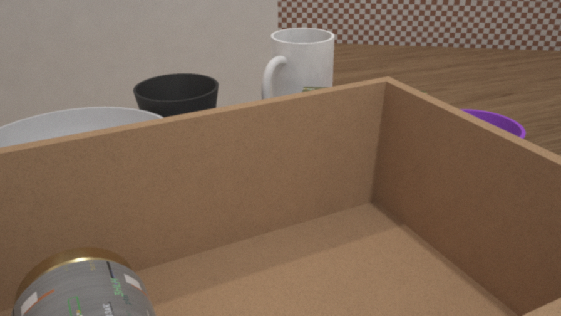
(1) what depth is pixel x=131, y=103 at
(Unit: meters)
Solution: I'd estimate 0.908 meters.
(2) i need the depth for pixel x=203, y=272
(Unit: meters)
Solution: I'd say 0.398 meters.
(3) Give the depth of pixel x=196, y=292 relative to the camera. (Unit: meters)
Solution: I'd estimate 0.378 meters.
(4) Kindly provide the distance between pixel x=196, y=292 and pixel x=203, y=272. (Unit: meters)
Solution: Around 0.022 meters, point to point.
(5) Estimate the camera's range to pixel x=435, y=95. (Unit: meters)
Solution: 2.746 meters.
